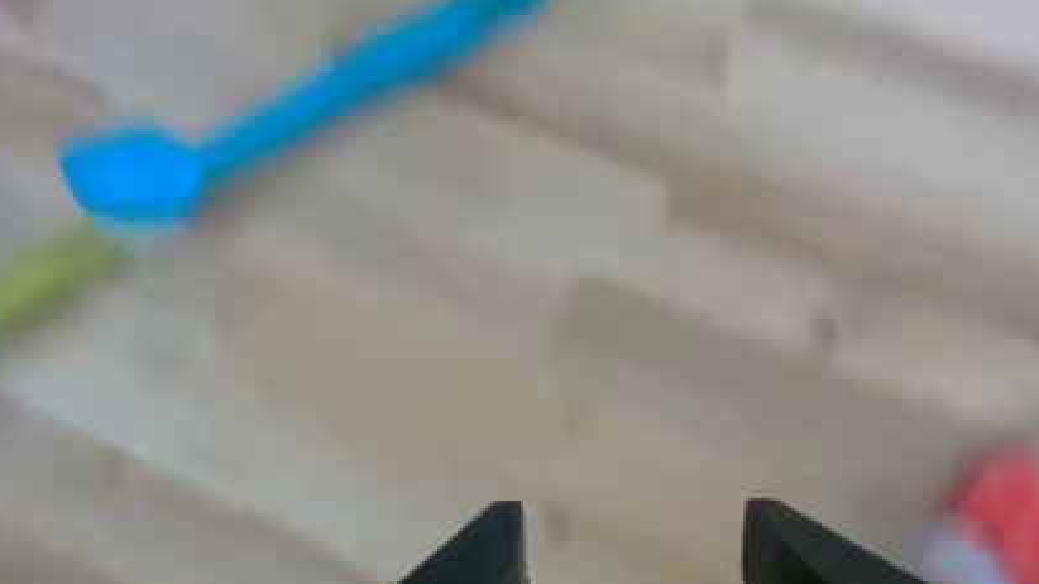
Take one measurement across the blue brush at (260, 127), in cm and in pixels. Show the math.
Real size ≈ 17.1 cm
Edges: (80, 201), (501, 30)
Size in pixels = sqrt((501 - 80)^2 + (201 - 30)^2) = 454 px
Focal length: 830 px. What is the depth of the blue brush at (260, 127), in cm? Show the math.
Depth = focal length * real size / size in pixels = 830 * 17.1 / 454 = 31.3 cm
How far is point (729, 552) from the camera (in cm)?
29.1
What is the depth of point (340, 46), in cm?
33.3
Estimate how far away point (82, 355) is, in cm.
33.1
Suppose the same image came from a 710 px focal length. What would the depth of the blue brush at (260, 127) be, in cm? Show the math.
Depth = focal length * real size / size in pixels = 710 * 17.1 / 454 = 26.7 cm
